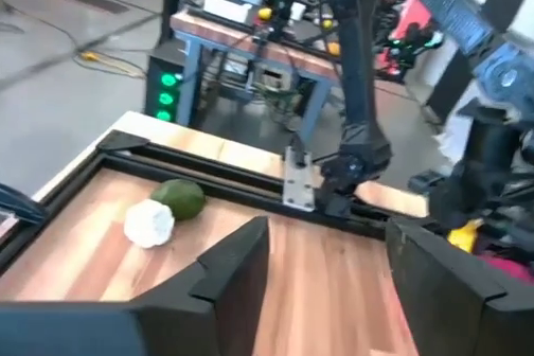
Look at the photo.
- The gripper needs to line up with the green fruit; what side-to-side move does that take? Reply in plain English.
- Relative to the jaws, the side-to-side position of the green fruit is 6.9 inches to the left.
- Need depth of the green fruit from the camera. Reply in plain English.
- In camera coordinates, the green fruit has a depth of 18.1 inches.
